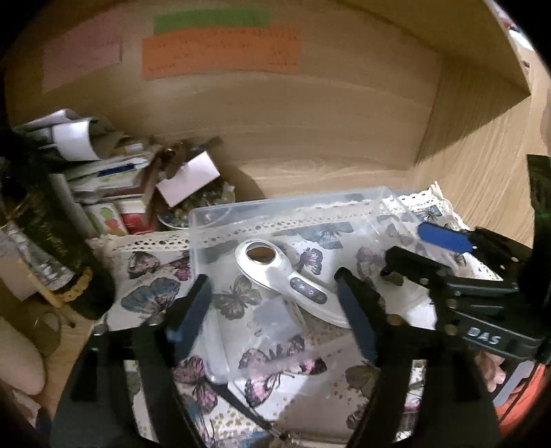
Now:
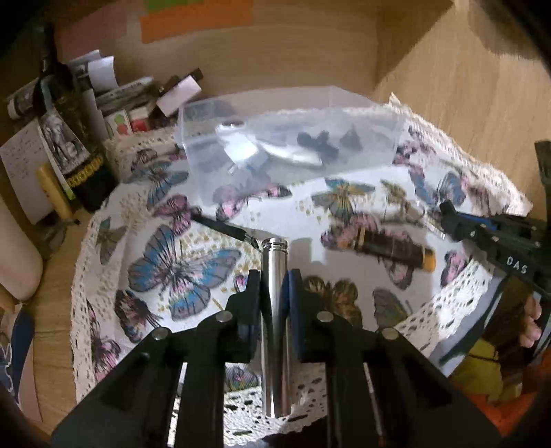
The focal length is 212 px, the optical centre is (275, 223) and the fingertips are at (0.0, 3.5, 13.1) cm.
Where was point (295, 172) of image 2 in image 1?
[331, 337]
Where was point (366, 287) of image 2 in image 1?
out of view
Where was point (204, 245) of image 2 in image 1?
[237, 429]
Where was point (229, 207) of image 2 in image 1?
[259, 384]
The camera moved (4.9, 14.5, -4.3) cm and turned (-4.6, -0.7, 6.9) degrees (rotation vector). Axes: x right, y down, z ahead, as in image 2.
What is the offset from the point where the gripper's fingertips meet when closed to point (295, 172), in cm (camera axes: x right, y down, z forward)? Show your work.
Match in image 1: (331, 337)
Lens distortion: too large to triangulate
Estimated depth ≈ 21.3 cm
Right of the camera = (x − centre x) × depth ÷ focal length = (295 − 275) × 21.3 ÷ 212 = 2.0 cm
Down from the camera = (y − centre y) × depth ÷ focal length = (172 − 223) × 21.3 ÷ 212 = -5.1 cm
Offset = (right, down, depth) − fingertips = (2.0, -5.1, 21.3) − (0.0, 3.5, 13.1) = (2.0, -8.6, 8.2) cm
Would closing now pinch that exact spot? no
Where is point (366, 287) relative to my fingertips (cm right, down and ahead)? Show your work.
Match in image 1: out of view, so can't triangulate
Estimated depth ≈ 14.0 cm
Right of the camera ≈ 6.7 cm
Down from the camera ≈ 4.7 cm
Offset = (right, down, depth) − fingertips = (6.7, 4.7, 14.0) − (0.0, 3.5, 13.1) = (6.7, 1.2, 0.9) cm
Would closing now pinch that exact spot? no
